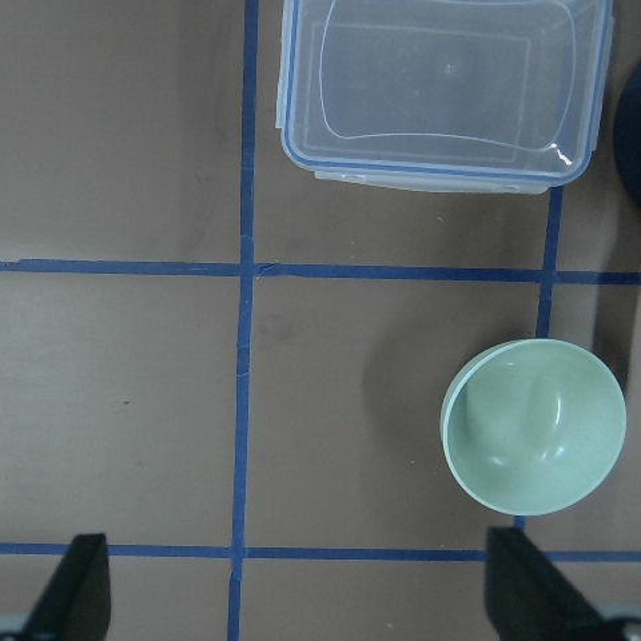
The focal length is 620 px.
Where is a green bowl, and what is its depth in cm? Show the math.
Location: (533, 414)
Endpoints: (533, 339), (533, 514)
Apparent size = 514 - 339 = 175 px
Real size: about 13.1 cm
Depth = focal length * real size / apparent size = 620 * 13.1 / 175 = 46.4 cm
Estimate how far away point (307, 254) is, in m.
0.481
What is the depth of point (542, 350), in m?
0.458
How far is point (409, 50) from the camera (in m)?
0.388
